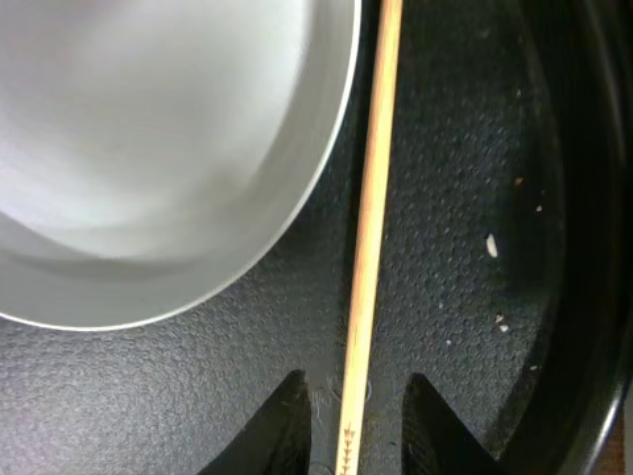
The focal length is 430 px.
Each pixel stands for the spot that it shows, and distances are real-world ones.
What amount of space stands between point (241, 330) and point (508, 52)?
0.124 metres

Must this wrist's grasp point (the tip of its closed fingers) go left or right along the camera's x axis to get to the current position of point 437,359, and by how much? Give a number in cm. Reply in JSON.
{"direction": "right", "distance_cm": 3.4}

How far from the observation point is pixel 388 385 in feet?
0.483

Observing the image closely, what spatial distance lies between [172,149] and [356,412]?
0.108 meters

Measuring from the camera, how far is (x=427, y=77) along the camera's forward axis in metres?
0.124

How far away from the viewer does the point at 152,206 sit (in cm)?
15.0

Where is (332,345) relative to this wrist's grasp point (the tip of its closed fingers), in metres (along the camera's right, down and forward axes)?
(-0.001, 0.003, 0.054)

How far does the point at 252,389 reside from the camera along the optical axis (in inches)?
6.29

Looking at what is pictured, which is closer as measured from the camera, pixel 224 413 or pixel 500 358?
pixel 500 358

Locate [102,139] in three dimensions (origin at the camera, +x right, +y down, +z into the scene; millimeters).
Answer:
(-71, -33, 148)

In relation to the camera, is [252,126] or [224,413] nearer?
[252,126]

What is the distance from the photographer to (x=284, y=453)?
67mm

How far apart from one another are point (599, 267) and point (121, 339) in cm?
16.6

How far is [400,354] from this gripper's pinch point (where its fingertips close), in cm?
5.4

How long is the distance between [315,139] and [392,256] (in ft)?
0.146

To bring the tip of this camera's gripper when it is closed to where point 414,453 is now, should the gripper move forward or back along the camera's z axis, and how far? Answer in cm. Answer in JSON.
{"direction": "back", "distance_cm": 2.0}

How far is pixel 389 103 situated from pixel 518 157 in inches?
1.63

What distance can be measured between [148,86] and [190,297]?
0.226 ft

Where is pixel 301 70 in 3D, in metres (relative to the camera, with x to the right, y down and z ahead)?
(-0.004, -0.050, 0.130)

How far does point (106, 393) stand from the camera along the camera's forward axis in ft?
0.571

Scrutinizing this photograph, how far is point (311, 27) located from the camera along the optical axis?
4.99 inches

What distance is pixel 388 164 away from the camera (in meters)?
0.130

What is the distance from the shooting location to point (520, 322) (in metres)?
0.132

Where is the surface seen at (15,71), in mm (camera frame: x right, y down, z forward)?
(-100, -55, 149)
